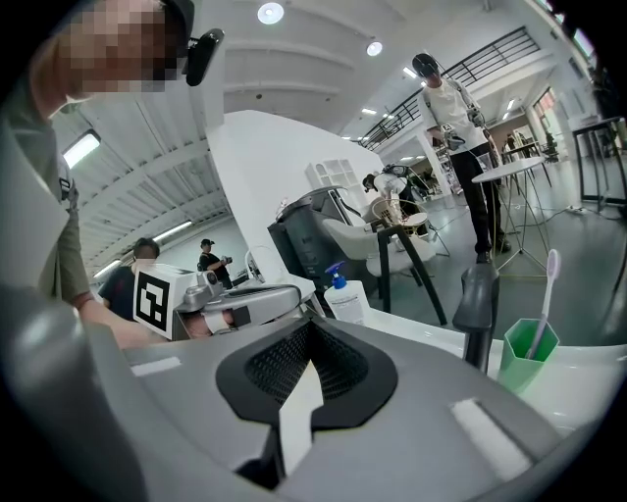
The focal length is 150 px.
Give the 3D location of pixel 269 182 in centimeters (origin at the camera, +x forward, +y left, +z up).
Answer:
(217.9, 70.6, 108.5)

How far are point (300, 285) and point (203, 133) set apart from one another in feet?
7.70

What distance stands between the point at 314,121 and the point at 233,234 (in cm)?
583.5

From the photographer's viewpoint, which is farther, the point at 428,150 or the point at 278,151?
the point at 428,150

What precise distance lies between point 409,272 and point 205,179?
12.010ft

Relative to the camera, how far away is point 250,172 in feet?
6.73

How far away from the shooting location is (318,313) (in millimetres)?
832

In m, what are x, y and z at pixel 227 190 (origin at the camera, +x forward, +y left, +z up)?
(1.328, 0.887, 0.613)

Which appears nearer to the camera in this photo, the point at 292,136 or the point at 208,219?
the point at 292,136

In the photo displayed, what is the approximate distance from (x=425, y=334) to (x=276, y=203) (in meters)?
2.30

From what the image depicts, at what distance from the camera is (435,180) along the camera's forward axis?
468.2 centimetres

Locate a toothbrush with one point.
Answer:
[553,265]

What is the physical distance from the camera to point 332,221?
2.995 feet

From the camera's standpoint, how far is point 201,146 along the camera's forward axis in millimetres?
1479

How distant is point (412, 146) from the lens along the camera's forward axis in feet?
13.99

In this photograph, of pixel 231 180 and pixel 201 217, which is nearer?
pixel 231 180

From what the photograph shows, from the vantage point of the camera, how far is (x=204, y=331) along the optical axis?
0.13 meters

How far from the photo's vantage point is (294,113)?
4321 mm
